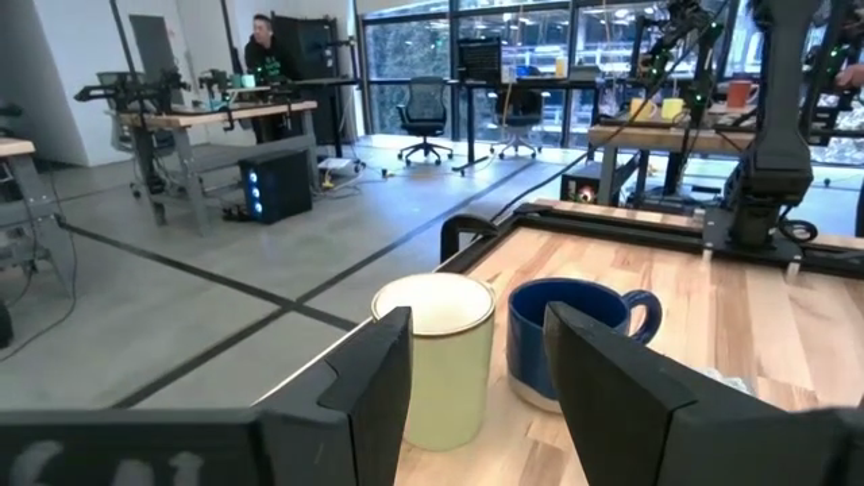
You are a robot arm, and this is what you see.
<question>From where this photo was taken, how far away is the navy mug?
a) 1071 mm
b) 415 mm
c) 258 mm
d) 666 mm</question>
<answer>b) 415 mm</answer>
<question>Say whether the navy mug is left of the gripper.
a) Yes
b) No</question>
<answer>b) No</answer>
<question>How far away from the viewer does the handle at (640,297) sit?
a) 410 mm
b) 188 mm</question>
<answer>a) 410 mm</answer>
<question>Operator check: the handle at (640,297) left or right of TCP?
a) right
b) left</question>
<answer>a) right</answer>
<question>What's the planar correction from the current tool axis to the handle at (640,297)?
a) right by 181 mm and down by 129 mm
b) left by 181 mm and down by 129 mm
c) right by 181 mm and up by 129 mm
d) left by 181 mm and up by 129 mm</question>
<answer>a) right by 181 mm and down by 129 mm</answer>
